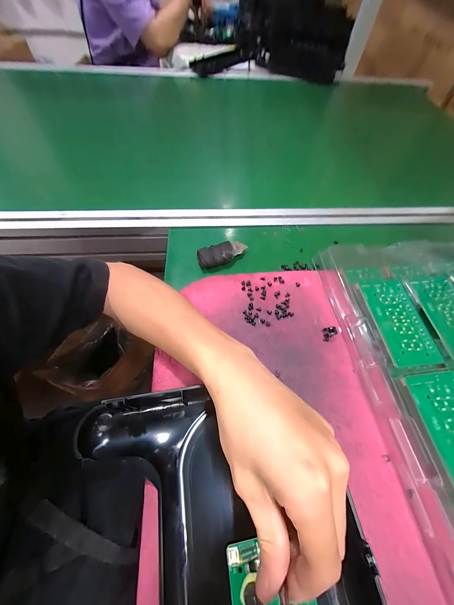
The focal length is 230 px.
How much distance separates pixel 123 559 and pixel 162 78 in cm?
101.9

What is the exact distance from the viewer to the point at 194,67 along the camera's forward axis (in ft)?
2.22

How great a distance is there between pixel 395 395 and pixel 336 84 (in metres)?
0.91

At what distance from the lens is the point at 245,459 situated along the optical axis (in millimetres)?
143

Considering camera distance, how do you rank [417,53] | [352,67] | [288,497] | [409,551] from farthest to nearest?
[417,53] → [352,67] → [409,551] → [288,497]

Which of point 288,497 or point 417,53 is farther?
point 417,53

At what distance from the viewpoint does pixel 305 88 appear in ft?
2.31

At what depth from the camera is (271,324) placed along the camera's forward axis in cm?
28.5

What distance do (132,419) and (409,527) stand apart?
0.26 m

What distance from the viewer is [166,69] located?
737mm

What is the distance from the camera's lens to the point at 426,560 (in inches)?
7.36

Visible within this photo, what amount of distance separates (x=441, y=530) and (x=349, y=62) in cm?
102.6

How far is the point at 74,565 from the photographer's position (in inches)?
11.35

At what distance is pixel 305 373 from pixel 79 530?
1.174ft

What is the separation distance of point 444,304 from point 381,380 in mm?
136

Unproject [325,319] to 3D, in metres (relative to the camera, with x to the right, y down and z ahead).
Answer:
(0.122, 0.021, 0.288)

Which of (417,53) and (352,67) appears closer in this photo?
(352,67)

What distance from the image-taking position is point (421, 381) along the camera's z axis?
9.15 inches

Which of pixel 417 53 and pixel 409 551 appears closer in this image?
pixel 409 551

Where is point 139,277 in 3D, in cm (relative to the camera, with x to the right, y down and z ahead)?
(-10.5, -3.0, 27.8)

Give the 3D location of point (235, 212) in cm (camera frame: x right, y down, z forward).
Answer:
(1.4, -15.3, 39.5)

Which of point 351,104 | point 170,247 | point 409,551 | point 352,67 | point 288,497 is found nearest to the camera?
point 288,497

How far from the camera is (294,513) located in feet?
0.38
